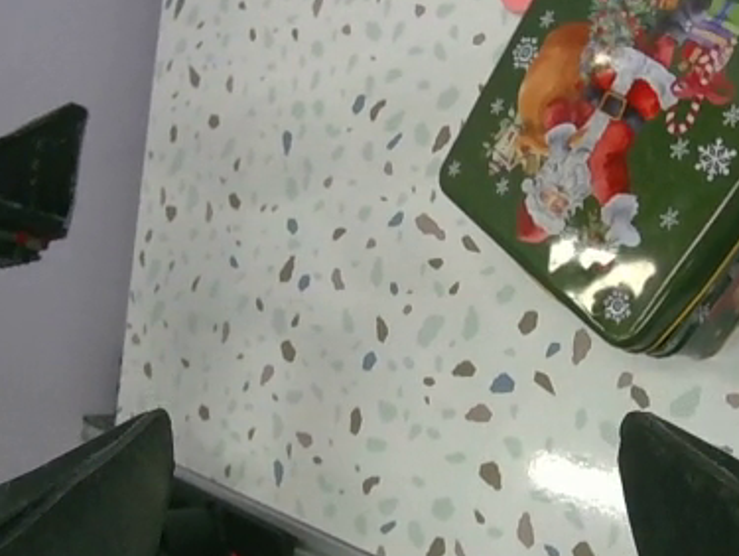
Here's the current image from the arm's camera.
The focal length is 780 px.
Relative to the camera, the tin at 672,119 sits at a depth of 342 mm.
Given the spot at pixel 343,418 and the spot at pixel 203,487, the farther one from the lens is the spot at pixel 203,487.
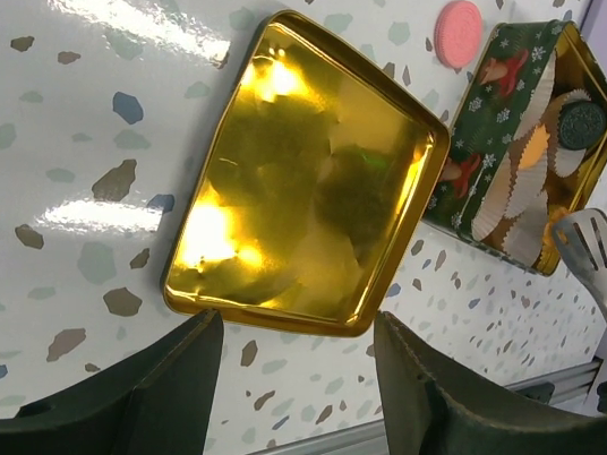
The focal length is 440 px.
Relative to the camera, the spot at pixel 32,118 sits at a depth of 196 mm.
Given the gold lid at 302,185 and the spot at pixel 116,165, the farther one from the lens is the gold lid at 302,185.
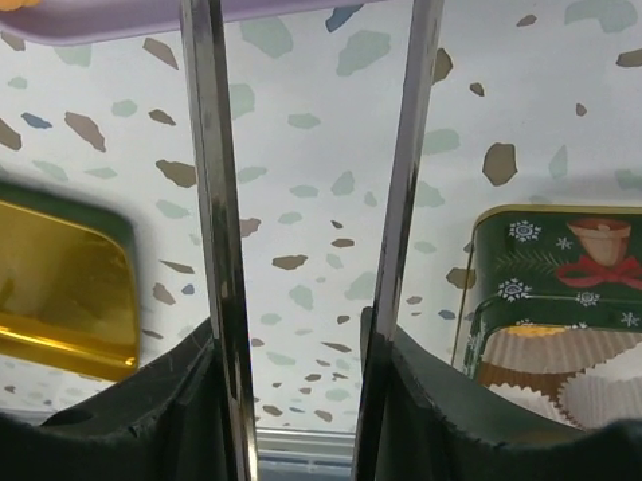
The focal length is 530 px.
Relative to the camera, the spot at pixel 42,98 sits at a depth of 203 mm.
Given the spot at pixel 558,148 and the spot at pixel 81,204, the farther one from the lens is the spot at pixel 81,204.
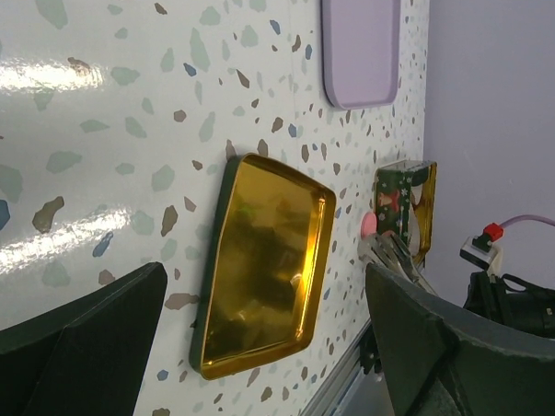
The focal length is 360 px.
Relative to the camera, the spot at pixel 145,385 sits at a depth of 236 mm.
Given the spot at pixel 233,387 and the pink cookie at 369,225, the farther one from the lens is the pink cookie at 369,225.
